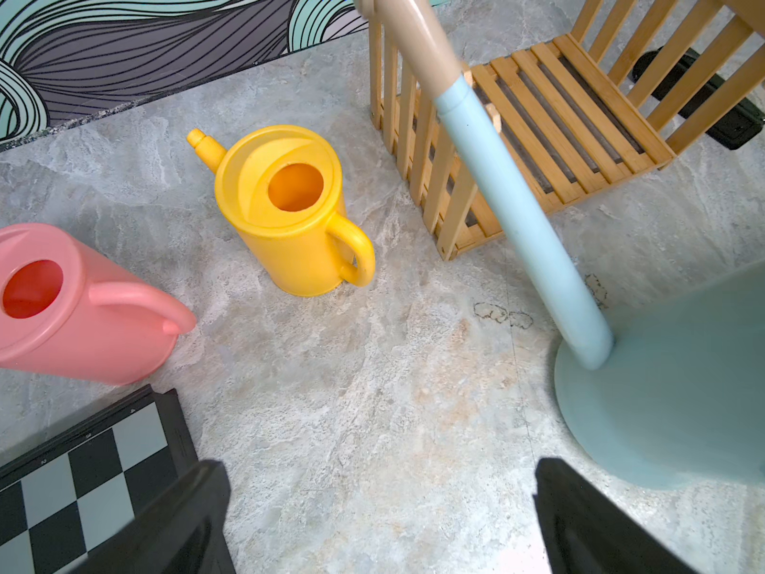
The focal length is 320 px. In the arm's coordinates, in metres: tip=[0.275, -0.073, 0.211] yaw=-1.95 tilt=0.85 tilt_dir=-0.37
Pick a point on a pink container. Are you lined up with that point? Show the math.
Pink container: pixel (23, 307)
Spot straight below the gripper: (385, 445)
Offset right in the image ≈ -0.250 m
Offset up in the image ≈ 0.087 m
Image right, in the arm's axes = (cos(yaw), sin(yaw)) = (cos(-1.95), sin(-1.95)) = (-0.370, -0.929)
Image up, in the arm's axes = (-sin(yaw), cos(yaw)) = (0.929, -0.370)
Move = offset right * image right + offset up * image up = -0.250 * (-0.370, -0.929) + 0.087 * (0.929, -0.370) = (0.173, 0.200) m
Goal = tip + move = (0.275, -0.073) + (0.173, 0.200) = (0.448, 0.127) m
Length of the move = sqrt(0.173^2 + 0.200^2) = 0.264 m
Lined up (within 0.02 m)? 0.264 >= 0.02, so no
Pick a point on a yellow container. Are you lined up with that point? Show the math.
Yellow container: pixel (278, 172)
Spot straight below the gripper: (385, 445)
Offset right in the image ≈ -0.077 m
Offset up in the image ≈ 0.179 m
Image right, in the arm's axes = (cos(yaw), sin(yaw)) = (cos(-1.95), sin(-1.95)) = (-0.370, -0.929)
Image up, in the arm's axes = (-sin(yaw), cos(yaw)) = (0.929, -0.370)
Move = offset right * image right + offset up * image up = -0.077 * (-0.370, -0.929) + 0.179 * (0.929, -0.370) = (0.195, 0.005) m
Goal = tip + move = (0.275, -0.073) + (0.195, 0.005) = (0.470, -0.068) m
Length of the move = sqrt(0.195^2 + 0.005^2) = 0.195 m
Lined up (within 0.02 m)? 0.195 >= 0.02, so no
